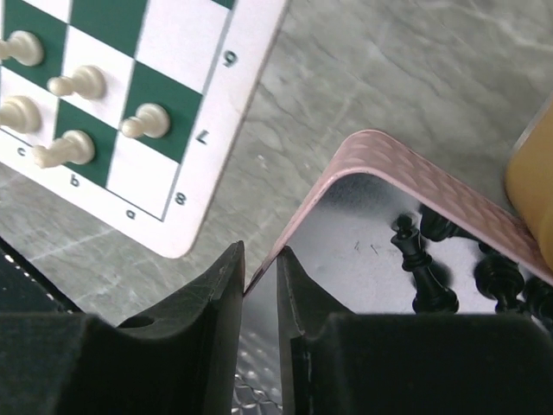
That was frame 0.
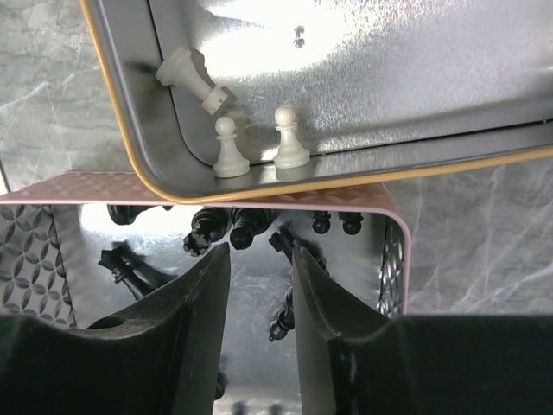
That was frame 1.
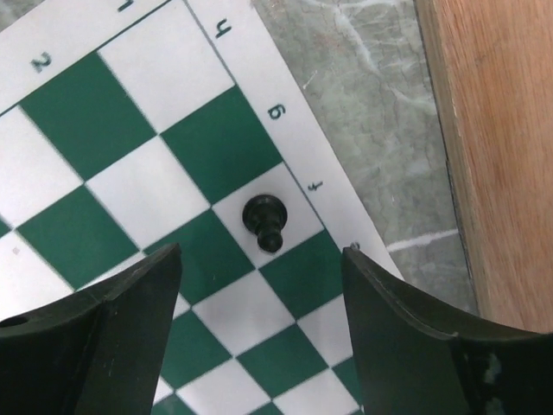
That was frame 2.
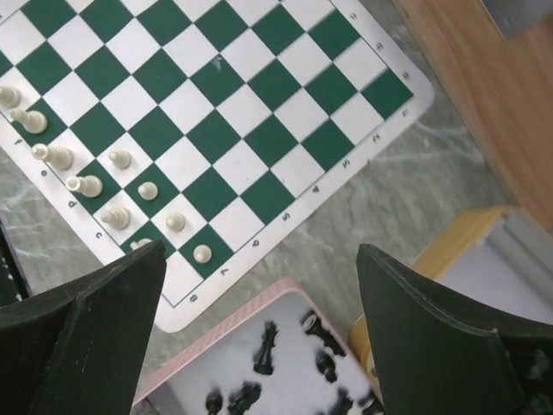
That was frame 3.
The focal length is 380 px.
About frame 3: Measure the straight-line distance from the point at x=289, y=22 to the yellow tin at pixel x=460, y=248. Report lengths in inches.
9.8in

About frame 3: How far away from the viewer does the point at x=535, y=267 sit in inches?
13.8in

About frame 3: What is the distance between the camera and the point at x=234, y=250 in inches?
13.4in

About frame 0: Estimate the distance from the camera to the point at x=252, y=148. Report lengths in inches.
6.8in

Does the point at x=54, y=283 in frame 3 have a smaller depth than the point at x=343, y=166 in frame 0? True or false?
false

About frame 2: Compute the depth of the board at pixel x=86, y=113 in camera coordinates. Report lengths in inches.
5.7in

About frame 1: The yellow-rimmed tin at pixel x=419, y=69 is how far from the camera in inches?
6.1in

